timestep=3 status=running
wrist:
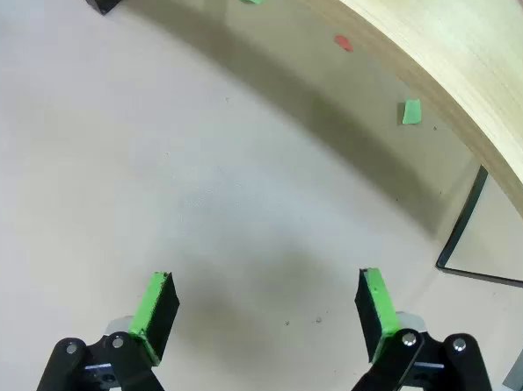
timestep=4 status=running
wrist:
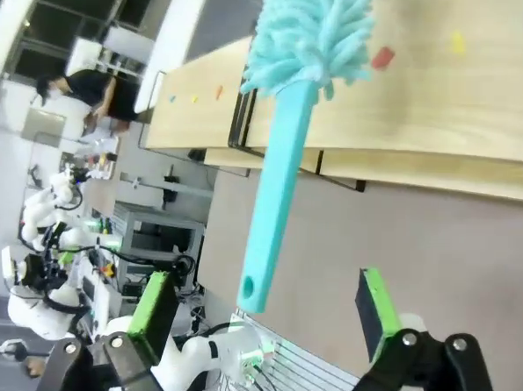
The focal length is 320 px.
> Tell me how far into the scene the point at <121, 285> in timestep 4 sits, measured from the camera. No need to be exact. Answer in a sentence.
The depth of the point at <121, 285> in timestep 4 is 211 cm.
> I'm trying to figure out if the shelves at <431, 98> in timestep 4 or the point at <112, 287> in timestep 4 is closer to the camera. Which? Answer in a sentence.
Of the shelves at <431, 98> in timestep 4 and the point at <112, 287> in timestep 4, the shallower in depth is the shelves at <431, 98> in timestep 4.
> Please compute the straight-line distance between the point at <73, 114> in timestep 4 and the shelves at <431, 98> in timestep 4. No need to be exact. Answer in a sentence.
As the crow flies, the point at <73, 114> in timestep 4 to the shelves at <431, 98> in timestep 4 is 571 cm.
